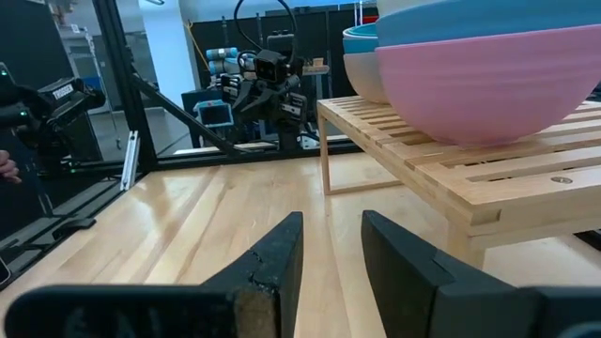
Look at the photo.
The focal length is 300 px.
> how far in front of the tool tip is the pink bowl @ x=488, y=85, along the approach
104 mm
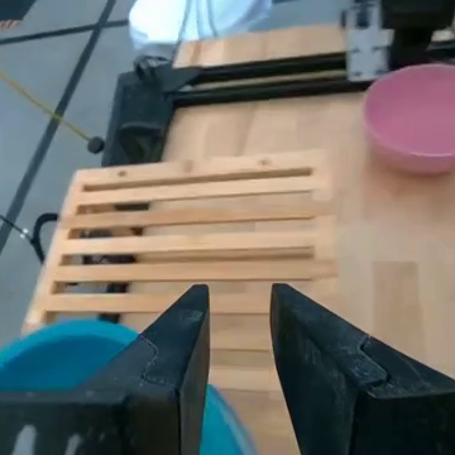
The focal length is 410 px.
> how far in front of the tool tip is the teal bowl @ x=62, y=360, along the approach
83 mm
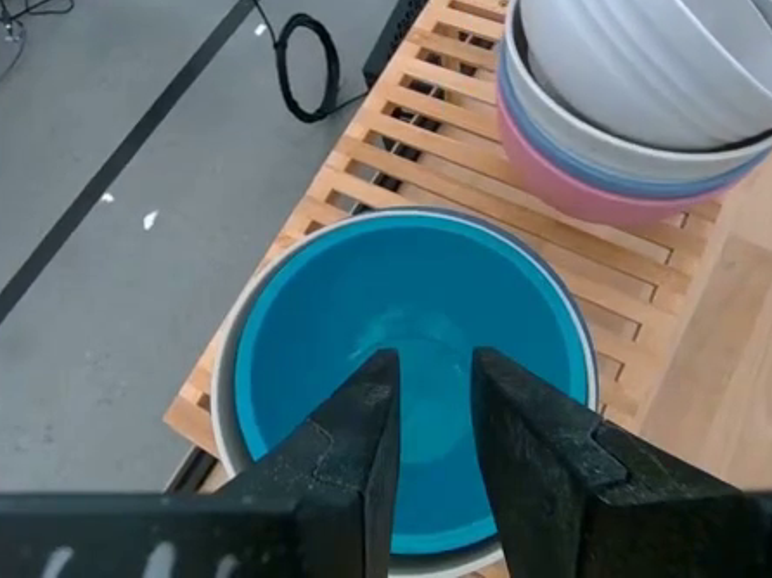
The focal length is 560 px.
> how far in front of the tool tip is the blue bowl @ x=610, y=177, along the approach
174 mm
